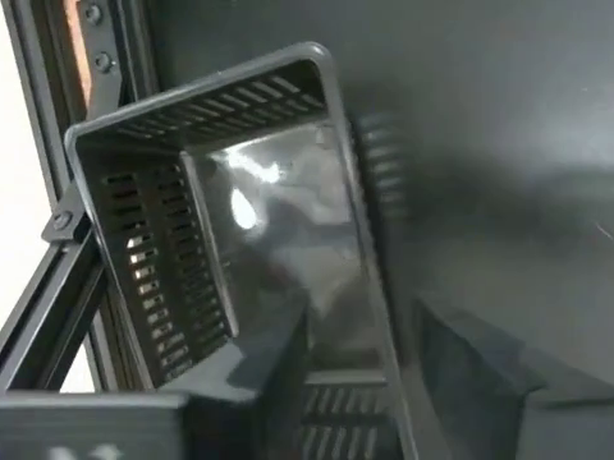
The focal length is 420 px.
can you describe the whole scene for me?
an empty dark plastic basket sits on a dark, slightly shiny surface. there are black metal bars with bolts along the left side, and blurry dark gripper fingers poke in from the bottom.
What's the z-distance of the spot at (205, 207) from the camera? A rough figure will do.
22 centimetres, roughly.
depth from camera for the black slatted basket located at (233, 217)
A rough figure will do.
About 21 centimetres.
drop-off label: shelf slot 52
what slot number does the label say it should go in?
it should go in shelf slot 52.
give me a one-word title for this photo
basket
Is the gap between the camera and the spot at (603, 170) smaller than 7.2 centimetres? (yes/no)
no
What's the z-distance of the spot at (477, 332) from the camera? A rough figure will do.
Depth: 8 centimetres.
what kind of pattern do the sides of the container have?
they have rows of narrow slots cut through them.
